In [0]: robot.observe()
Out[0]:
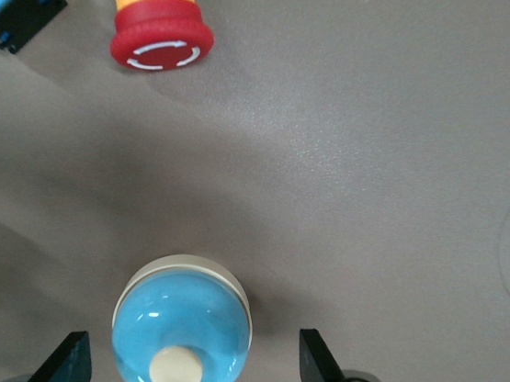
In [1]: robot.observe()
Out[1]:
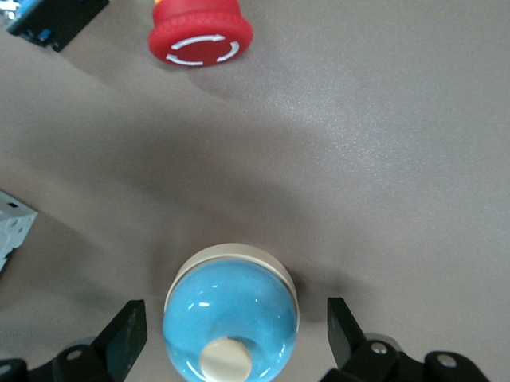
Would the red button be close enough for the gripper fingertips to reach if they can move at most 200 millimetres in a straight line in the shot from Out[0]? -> Yes
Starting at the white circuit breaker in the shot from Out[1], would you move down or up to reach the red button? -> Up
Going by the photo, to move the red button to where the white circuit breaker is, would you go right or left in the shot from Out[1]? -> Left
